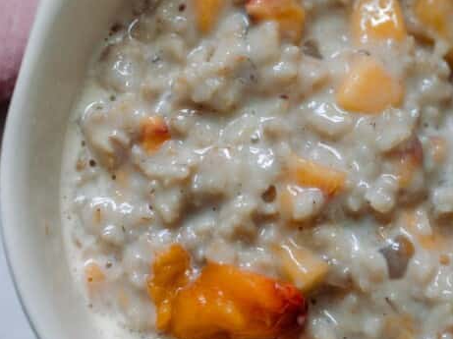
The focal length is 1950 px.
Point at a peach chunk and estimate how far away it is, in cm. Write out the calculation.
Location: (221, 303)
Opposite edges: (146, 286), (302, 318)
Apparent size = √((302 - 146)² + (318 - 286)²) = 159 px
Real size ≈ 2.9 cm
Depth = focal length · real size / apparent size = 1950 · 2.9 / 159 = 35.6 cm
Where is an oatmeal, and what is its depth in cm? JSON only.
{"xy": [353, 192], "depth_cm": 36.5}
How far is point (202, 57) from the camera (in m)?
0.373
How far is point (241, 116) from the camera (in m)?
0.371
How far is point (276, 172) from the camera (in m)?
0.365
